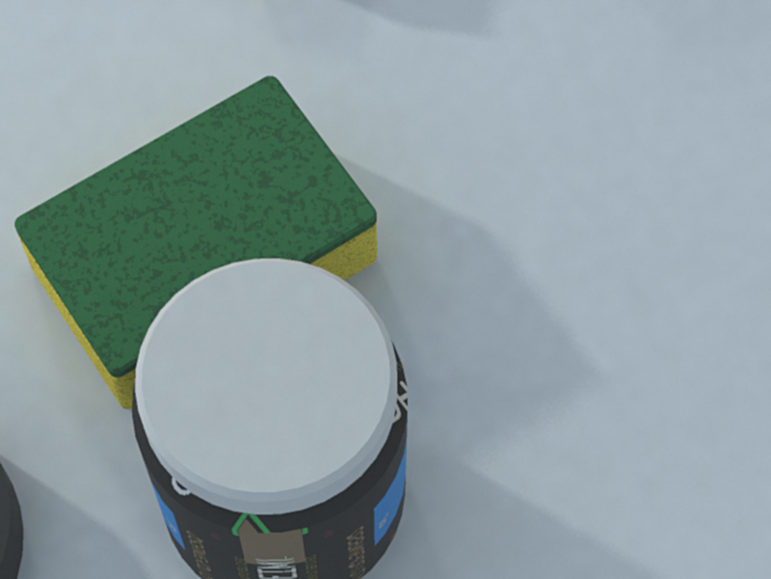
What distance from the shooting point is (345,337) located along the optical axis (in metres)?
0.521

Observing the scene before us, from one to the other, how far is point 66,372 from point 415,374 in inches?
4.63

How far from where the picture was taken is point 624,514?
609 mm

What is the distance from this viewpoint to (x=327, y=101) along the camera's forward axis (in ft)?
2.209

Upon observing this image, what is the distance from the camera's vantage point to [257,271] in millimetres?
530

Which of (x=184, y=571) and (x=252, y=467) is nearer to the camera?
(x=252, y=467)

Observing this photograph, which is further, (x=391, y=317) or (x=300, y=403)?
(x=391, y=317)

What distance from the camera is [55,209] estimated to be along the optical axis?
0.615 meters

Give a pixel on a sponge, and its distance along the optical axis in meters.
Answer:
[194,221], 0.614 meters

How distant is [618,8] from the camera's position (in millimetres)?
690

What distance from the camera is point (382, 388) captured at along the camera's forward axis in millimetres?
515

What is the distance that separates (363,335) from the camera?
1.712 feet

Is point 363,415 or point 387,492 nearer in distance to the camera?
point 363,415

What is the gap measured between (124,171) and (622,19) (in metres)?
0.196

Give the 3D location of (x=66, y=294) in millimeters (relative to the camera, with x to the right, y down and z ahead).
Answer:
(-103, 2, 603)

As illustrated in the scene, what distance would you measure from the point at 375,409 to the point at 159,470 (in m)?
0.064

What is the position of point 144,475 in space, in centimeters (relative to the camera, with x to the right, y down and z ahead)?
(-7.9, 6.1, 61.4)

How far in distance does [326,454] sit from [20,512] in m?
0.146
